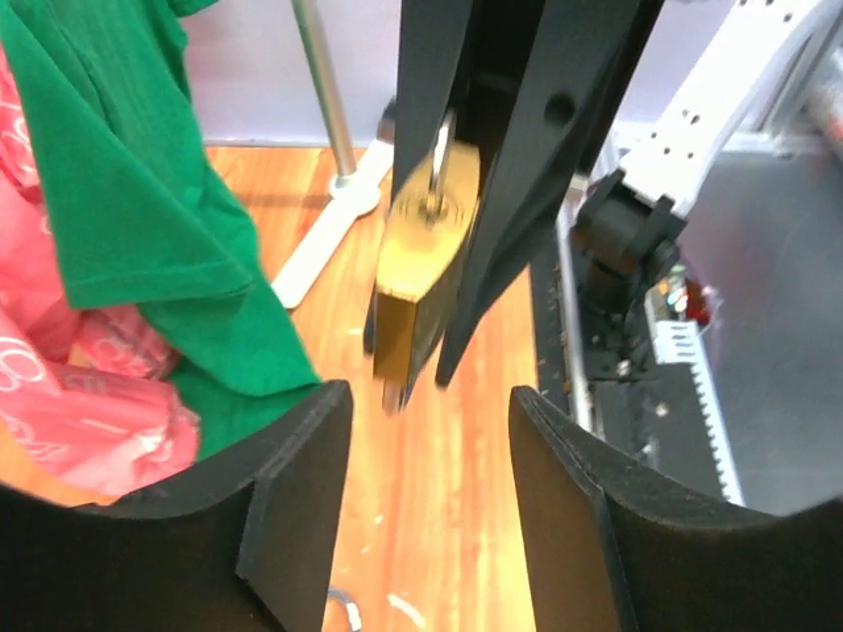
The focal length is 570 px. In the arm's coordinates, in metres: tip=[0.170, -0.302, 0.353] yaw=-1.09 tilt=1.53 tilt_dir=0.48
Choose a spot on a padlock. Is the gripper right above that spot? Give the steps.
Padlock: pixel (422, 285)
Going straight down, the gripper lands at: (421, 392)
Gap right in the image ~ 0.002 m
Gap up in the image ~ -0.002 m
Image right, in the arm's axes = (cos(yaw), sin(yaw)) = (cos(-1.09), sin(-1.09)) = (0.462, -0.887)
Image up, in the arm's axes = (-sin(yaw), cos(yaw)) = (0.887, 0.462)
Move = gap right * image right + gap up * image up = 0.002 * (0.462, -0.887) + (-0.002) * (0.887, 0.462) = (-0.001, -0.003) m
New position = tip + move = (0.170, -0.302) + (-0.001, -0.003) = (0.169, -0.305) m
Length of the move = sqrt((-0.001)**2 + (-0.003)**2) = 0.003 m
Lined up (within 0.02 m)? 0.003 < 0.02, so yes
